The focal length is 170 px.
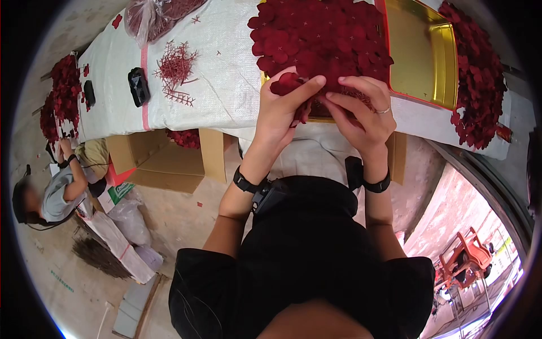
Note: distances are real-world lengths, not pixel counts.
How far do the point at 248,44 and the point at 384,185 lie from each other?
1.258ft

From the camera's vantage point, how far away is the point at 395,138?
0.62 meters

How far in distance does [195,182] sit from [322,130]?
1.841 feet

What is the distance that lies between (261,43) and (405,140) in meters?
0.65

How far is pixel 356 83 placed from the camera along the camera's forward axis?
0.16m

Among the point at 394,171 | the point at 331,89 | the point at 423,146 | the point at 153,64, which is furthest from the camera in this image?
the point at 423,146

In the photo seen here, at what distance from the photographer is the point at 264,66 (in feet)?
0.85

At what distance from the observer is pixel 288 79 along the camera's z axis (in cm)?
19.4

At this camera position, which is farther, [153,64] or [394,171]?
[394,171]

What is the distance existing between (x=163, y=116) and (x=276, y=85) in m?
0.33

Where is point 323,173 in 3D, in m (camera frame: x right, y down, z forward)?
(0.107, 0.003, 0.380)

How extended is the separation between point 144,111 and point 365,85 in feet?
1.66

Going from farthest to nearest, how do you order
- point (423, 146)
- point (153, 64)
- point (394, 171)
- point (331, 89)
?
point (423, 146) > point (394, 171) > point (153, 64) > point (331, 89)

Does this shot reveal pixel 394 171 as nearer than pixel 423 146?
Yes

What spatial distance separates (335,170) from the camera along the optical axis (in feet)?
1.27

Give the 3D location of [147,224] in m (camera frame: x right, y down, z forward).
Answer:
(-1.483, 0.607, 1.539)

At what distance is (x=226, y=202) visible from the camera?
13.15 inches

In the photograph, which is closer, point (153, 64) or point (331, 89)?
point (331, 89)

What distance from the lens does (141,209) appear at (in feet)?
4.76

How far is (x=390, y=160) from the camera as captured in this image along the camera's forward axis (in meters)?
0.72

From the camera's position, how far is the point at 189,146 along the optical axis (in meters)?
0.93

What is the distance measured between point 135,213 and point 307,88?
192.6 centimetres

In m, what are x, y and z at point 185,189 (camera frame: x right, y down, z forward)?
(-0.367, 0.071, 0.639)
